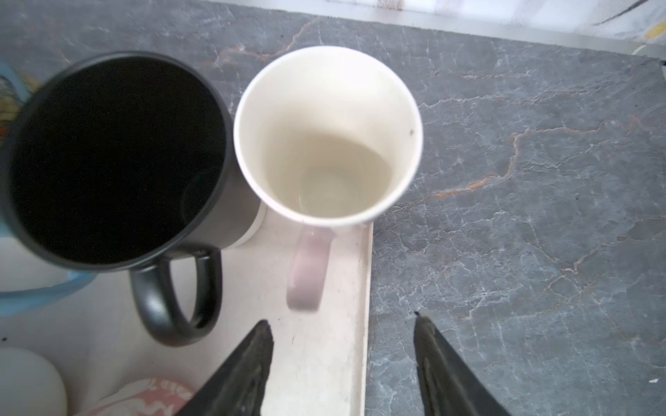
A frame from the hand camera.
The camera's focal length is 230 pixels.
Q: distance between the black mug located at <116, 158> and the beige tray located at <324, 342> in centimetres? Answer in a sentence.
The real-world distance between the black mug located at <116, 158> and the beige tray located at <324, 342> is approximately 16.8 cm.
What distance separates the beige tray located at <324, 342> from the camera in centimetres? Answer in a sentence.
The photo places the beige tray located at <324, 342> at a depth of 17.4 cm.
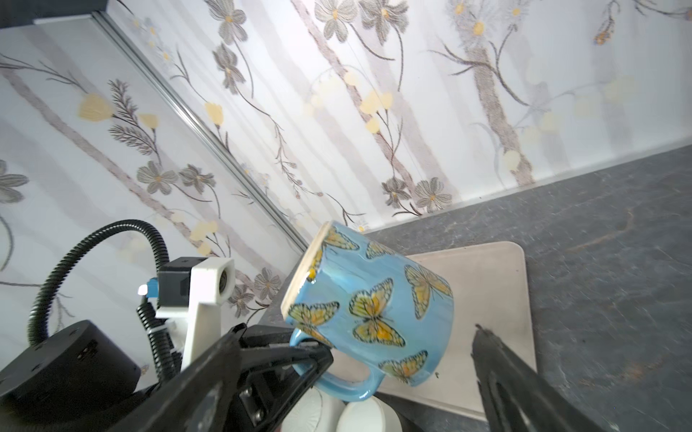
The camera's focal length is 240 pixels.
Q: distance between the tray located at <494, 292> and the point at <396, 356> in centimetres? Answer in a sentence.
The real-world distance between the tray located at <494, 292> and the point at <396, 356> is approximately 30.9 cm.
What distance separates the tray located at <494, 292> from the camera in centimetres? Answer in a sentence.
The photo places the tray located at <494, 292> at a depth of 40.0 cm.
